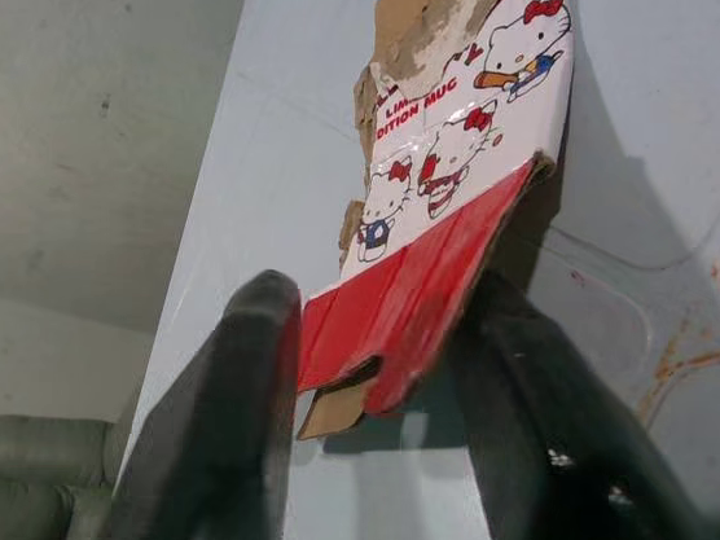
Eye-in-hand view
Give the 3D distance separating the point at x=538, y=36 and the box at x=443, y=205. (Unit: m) Just about 0.050 m.
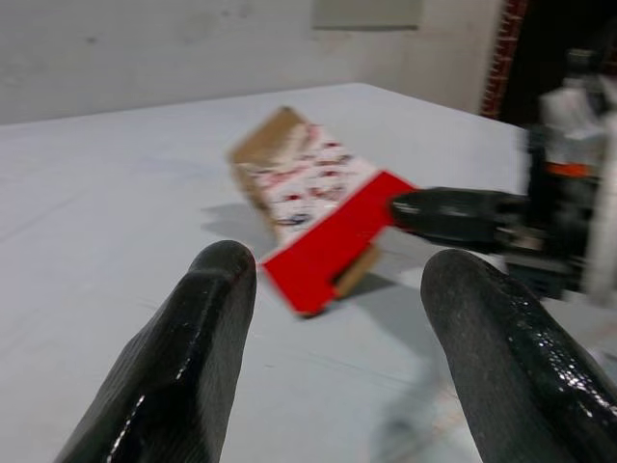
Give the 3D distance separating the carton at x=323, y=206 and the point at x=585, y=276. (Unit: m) Just about 0.150 m.
